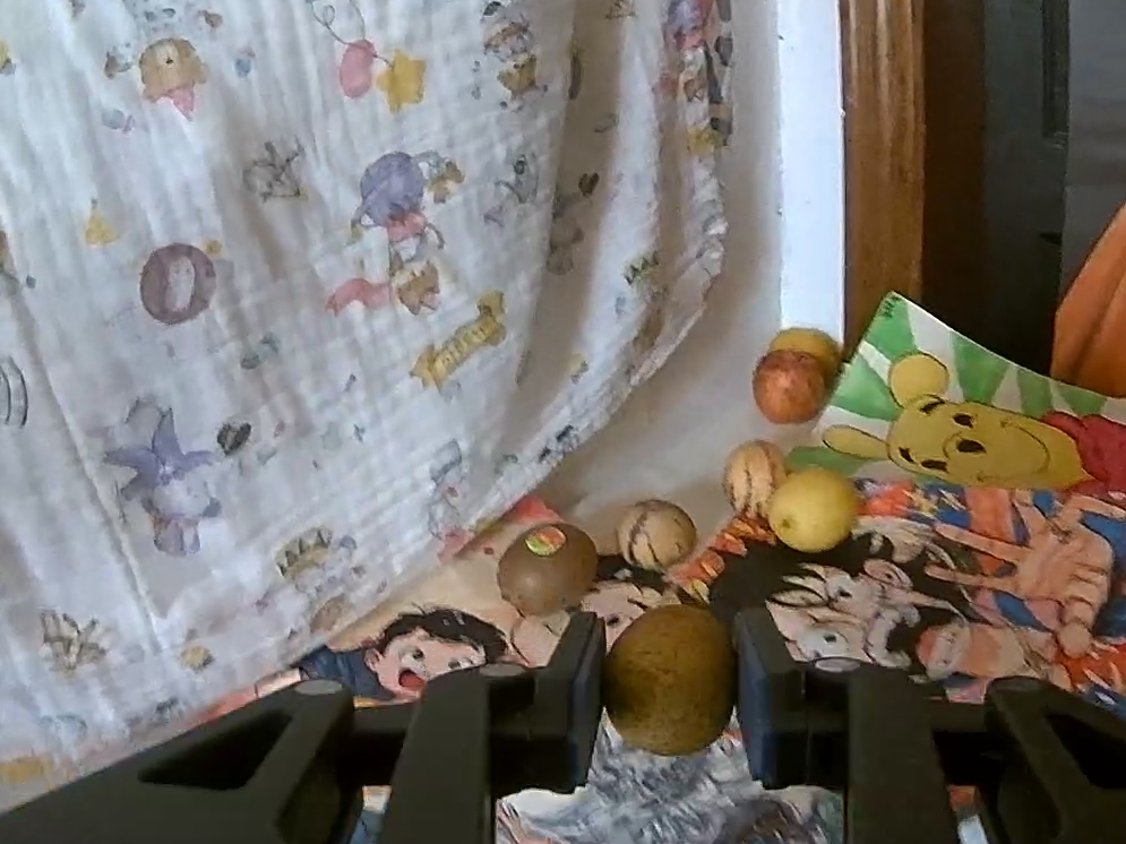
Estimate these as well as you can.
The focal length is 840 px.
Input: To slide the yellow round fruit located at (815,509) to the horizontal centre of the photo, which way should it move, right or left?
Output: left
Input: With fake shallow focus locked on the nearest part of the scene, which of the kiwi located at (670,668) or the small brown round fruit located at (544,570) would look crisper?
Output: the kiwi
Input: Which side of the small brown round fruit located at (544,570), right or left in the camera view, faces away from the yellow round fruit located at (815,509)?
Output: left
